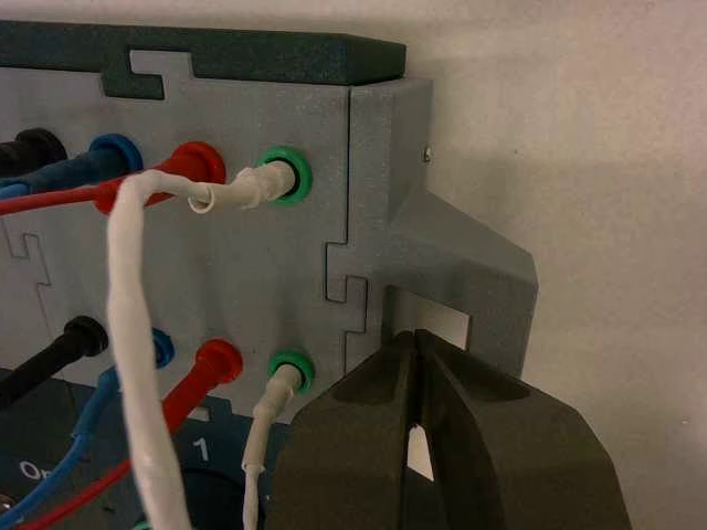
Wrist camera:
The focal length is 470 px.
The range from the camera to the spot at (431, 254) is 11.0 centimeters.
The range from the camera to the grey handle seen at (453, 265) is 11.0 centimeters.
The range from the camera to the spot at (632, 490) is 17.5 centimeters.
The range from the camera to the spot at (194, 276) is 13.2 centimeters.
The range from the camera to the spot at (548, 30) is 12.8 centimeters.
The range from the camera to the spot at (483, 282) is 10.9 centimeters.
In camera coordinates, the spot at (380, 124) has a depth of 10.1 centimeters.
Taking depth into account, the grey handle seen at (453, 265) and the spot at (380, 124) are 3.6 centimeters apart.
